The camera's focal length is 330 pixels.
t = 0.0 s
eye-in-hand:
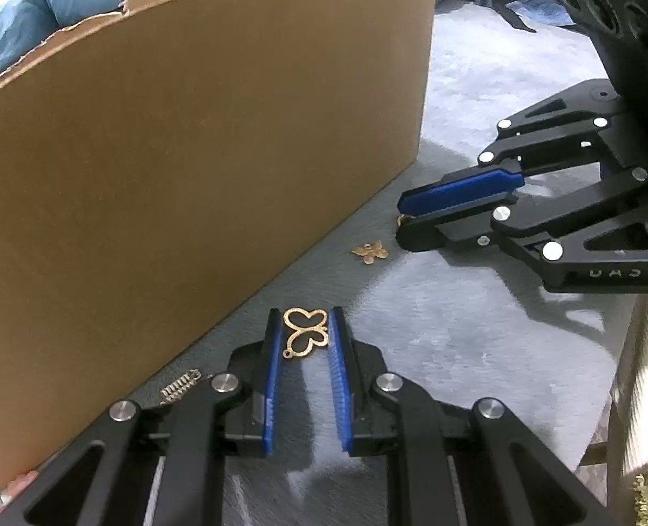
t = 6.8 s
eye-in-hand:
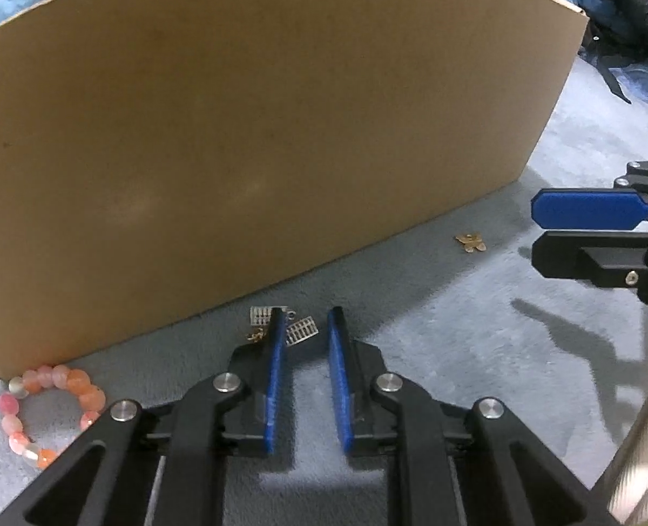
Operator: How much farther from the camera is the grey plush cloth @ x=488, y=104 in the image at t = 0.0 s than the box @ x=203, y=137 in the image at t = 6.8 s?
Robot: 6.2 inches
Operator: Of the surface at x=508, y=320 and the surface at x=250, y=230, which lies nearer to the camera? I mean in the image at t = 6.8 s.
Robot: The surface at x=250, y=230
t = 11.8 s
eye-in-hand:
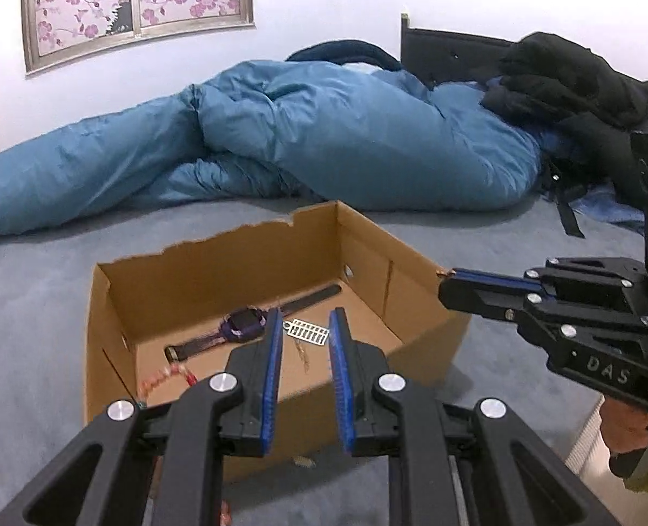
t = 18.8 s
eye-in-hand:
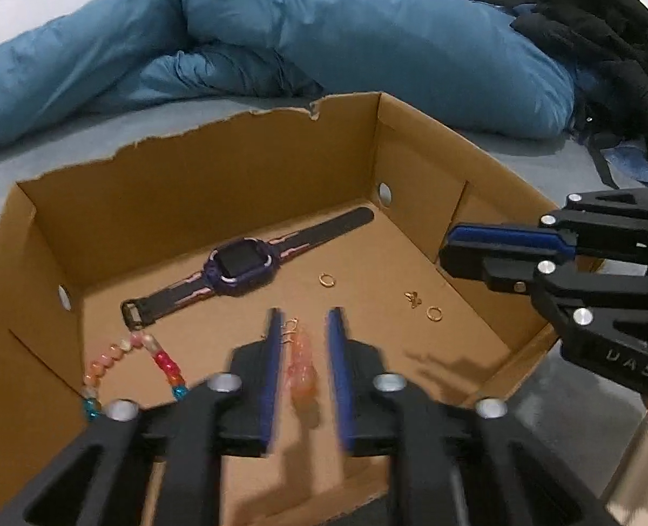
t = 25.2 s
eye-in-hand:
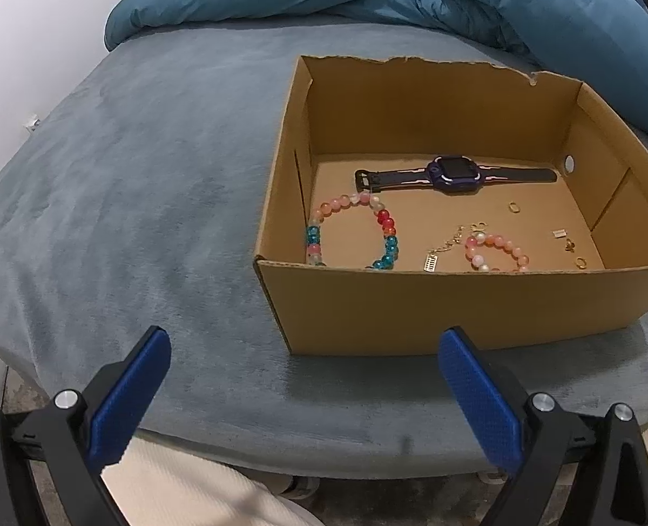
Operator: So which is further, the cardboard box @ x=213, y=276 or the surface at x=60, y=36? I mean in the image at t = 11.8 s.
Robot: The surface at x=60, y=36
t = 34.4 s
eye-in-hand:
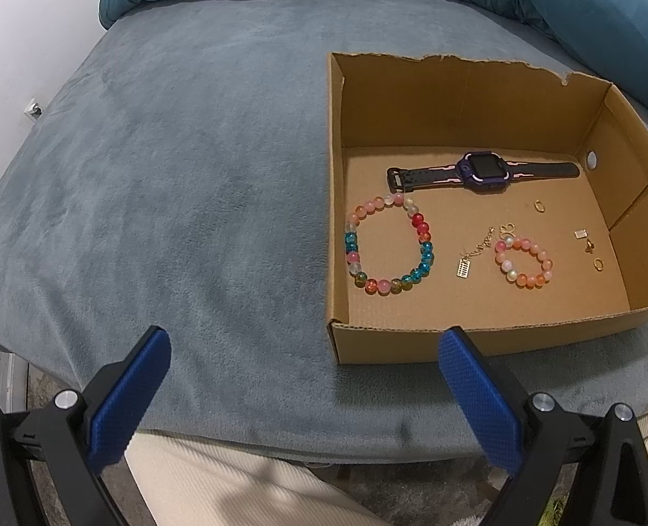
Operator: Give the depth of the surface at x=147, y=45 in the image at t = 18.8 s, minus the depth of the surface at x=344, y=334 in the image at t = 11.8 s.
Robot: 11.9 inches
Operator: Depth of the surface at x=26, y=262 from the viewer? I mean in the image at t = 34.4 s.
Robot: 11.1 inches
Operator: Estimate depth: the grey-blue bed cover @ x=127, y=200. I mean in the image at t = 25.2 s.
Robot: 11.8 inches
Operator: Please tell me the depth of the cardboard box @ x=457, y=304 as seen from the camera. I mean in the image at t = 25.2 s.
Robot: 5.6 inches
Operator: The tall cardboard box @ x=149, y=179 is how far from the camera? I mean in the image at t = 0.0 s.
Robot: 2.6 inches
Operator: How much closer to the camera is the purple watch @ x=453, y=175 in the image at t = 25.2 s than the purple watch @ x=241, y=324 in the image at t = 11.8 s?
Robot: 3.0 inches
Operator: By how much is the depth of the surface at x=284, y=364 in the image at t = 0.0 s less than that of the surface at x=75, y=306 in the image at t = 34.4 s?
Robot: 5.6 inches
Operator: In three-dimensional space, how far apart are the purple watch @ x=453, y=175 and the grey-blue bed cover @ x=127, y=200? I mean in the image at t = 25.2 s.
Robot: 12.9 inches
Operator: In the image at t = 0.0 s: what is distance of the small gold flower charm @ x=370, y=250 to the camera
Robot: 5.6 inches
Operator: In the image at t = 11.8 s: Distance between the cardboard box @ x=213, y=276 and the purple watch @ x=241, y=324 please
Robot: 2.5 inches
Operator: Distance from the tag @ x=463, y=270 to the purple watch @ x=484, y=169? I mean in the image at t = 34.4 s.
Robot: 4.1 inches
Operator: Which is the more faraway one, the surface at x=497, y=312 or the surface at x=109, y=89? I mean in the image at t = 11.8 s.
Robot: The surface at x=109, y=89
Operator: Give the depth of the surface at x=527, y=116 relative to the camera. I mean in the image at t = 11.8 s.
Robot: 26.5 inches
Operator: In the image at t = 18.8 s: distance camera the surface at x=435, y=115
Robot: 17.5 inches
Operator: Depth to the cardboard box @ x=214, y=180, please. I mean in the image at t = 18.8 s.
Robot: 9.0 inches
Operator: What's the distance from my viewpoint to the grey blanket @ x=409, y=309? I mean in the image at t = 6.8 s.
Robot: 4.8 inches
